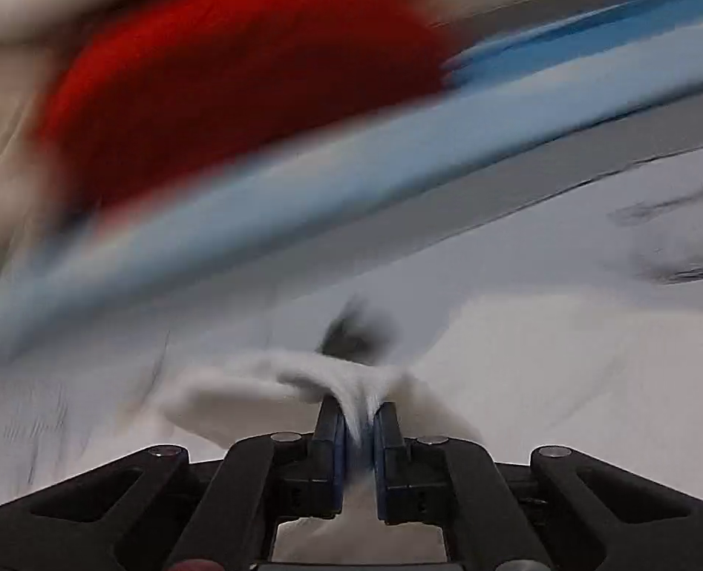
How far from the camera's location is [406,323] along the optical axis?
38.8 cm

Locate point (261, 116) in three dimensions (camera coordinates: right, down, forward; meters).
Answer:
(-0.119, -0.222, 0.705)

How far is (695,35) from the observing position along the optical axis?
573 millimetres

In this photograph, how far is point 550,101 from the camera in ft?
1.833

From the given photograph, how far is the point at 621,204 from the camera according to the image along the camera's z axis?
0.410 m

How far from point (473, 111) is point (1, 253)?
71.8cm

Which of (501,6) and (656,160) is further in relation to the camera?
(501,6)

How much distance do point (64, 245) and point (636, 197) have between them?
68.5 cm

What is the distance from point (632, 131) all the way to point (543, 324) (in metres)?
0.283

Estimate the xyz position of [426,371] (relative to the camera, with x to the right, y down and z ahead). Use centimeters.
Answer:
(4.7, 5.4, 34.5)

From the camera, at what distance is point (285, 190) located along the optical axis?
0.590 metres

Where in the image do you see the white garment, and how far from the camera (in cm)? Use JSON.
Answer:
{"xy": [292, 379], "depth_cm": 15.8}

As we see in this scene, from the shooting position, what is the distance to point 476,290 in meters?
0.391

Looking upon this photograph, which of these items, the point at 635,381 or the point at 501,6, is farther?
the point at 501,6

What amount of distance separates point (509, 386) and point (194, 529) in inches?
10.66

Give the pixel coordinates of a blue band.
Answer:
[292, 201]

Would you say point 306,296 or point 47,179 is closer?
point 306,296

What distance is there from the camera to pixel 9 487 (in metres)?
0.374

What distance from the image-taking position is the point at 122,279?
1.949 feet
